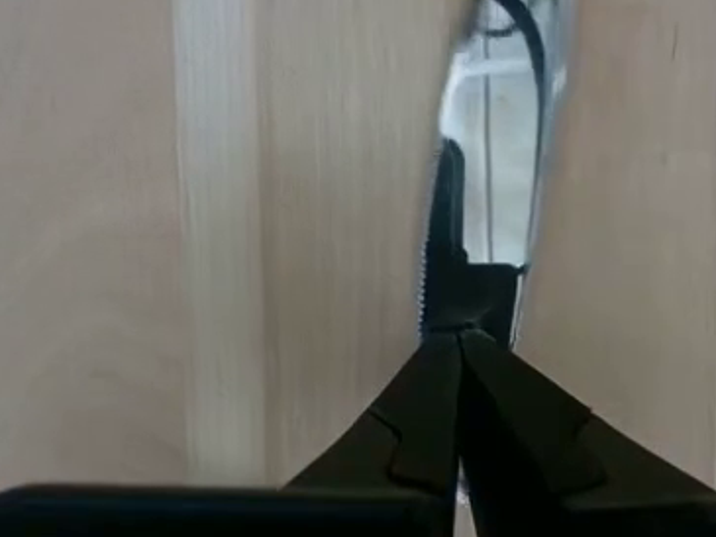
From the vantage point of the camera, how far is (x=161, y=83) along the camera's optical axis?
0.306 ft

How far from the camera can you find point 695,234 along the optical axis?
0.099 m

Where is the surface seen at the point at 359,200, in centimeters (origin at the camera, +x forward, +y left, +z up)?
(9.6, 0.0, 1.0)

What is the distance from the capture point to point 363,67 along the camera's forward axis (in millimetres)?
94

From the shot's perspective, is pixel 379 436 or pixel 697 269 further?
pixel 697 269

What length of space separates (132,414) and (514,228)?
65 mm

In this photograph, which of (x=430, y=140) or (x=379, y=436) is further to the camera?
(x=430, y=140)

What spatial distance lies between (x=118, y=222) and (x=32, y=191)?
0.013 m

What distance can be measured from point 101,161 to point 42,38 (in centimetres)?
1.9

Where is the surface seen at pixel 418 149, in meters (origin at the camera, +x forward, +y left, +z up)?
(0.096, -0.009, 0.018)

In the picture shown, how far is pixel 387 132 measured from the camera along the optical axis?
0.095 meters

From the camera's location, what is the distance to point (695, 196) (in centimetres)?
9.8

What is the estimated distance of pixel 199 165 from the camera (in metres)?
0.095

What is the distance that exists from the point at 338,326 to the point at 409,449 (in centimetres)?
3.5

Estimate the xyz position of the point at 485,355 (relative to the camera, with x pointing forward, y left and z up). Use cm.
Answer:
(9.2, -1.9, -1.3)

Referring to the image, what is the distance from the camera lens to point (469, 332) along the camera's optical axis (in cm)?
9.9

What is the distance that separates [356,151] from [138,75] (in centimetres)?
3.4

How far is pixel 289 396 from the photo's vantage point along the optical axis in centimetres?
9.9

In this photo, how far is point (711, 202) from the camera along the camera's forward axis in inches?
3.88

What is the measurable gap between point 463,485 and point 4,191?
0.081 meters

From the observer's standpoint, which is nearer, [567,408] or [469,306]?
[567,408]
